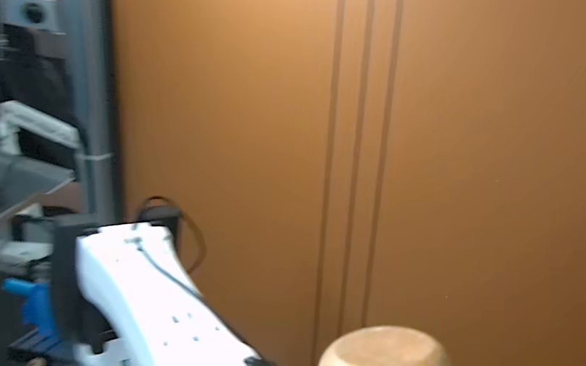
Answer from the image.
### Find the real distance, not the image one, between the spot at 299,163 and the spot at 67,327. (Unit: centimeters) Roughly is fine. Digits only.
35

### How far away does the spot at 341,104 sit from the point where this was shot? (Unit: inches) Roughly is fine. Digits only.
26

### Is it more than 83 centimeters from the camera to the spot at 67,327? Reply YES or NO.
NO

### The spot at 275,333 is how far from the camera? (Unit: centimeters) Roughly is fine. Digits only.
77

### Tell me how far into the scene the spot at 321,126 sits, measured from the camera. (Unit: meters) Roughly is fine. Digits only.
0.68

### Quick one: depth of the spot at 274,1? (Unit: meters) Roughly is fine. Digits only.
0.67

